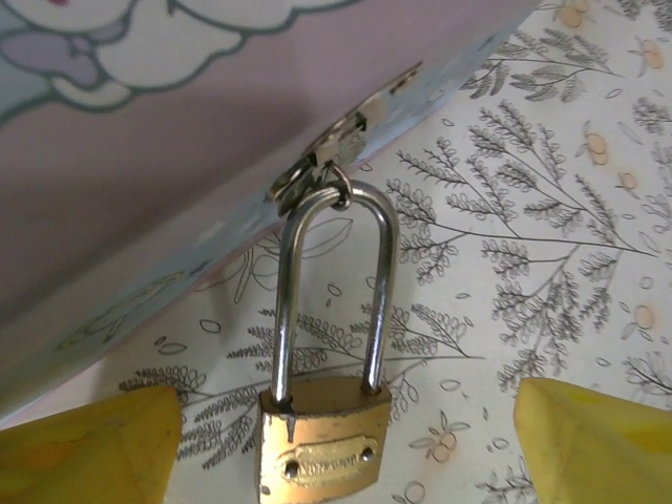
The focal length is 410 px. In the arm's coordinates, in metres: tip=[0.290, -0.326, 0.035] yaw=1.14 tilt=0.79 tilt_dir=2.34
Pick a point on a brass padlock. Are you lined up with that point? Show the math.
Brass padlock: pixel (322, 427)
Spot straight below the gripper: (347, 402)
Gap right in the picture ≈ -0.006 m
Gap up in the picture ≈ -0.005 m
Picture right, in the arm's axes = (cos(yaw), sin(yaw)) = (cos(1.14), sin(1.14)) = (0.418, 0.909)
Picture up, in the arm's axes = (-sin(yaw), cos(yaw)) = (-0.909, 0.418)
Move = gap right * picture right + gap up * picture up = -0.006 * (0.418, 0.909) + (-0.005) * (-0.909, 0.418) = (0.002, -0.008) m
Goal = tip + move = (0.290, -0.326) + (0.002, -0.008) = (0.292, -0.334) m
Distance to move = sqrt(0.002^2 + (-0.008)^2) = 0.008 m
Lined up (within 0.02 m)? 0.008 < 0.02, so yes
